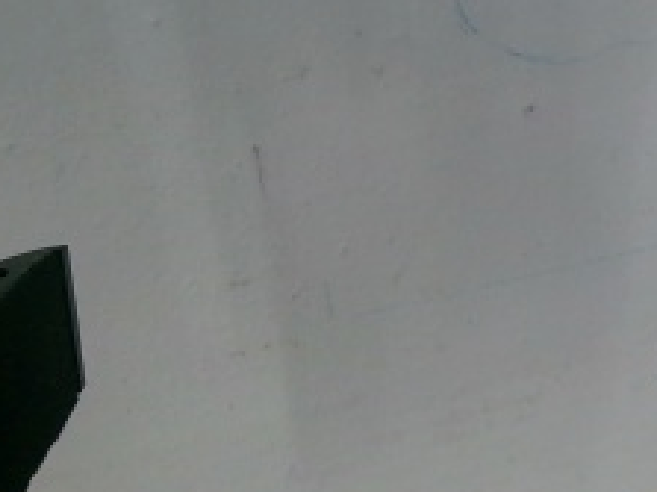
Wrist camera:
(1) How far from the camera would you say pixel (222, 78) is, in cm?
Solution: 18.3 centimeters
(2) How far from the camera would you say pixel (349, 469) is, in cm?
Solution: 25.3 centimeters
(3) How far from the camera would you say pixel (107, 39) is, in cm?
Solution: 17.3 centimeters
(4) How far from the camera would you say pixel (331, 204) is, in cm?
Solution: 20.5 centimeters
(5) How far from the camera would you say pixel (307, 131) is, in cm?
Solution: 19.3 centimeters
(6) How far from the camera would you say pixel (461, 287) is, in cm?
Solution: 22.5 centimeters
